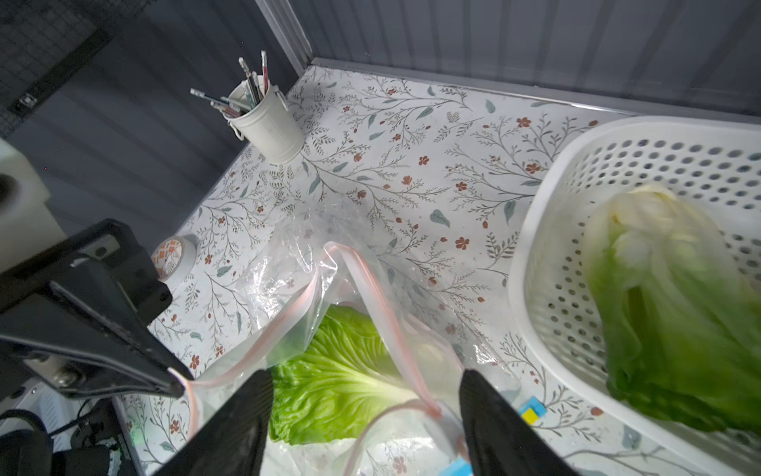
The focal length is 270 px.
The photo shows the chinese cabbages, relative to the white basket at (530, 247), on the left.
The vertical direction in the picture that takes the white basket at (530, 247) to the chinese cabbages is down.
